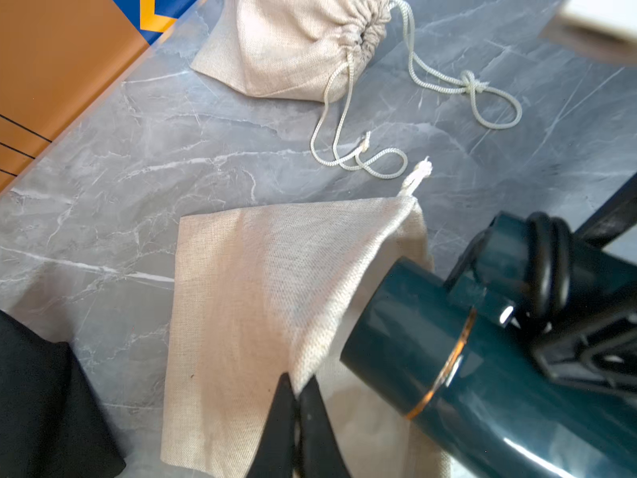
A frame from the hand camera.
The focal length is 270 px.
- Can you tell me which is farther away, the spot at pixel (x=455, y=408) or the spot at pixel (x=98, y=283)?
= spot at pixel (x=98, y=283)
- Can you tell me which is farther away, the spot at pixel (x=544, y=113) or the spot at pixel (x=126, y=104)?
= spot at pixel (x=126, y=104)
- Can you tell me which is farther away, the spot at pixel (x=1, y=437) or the spot at pixel (x=14, y=279)?
= spot at pixel (x=14, y=279)
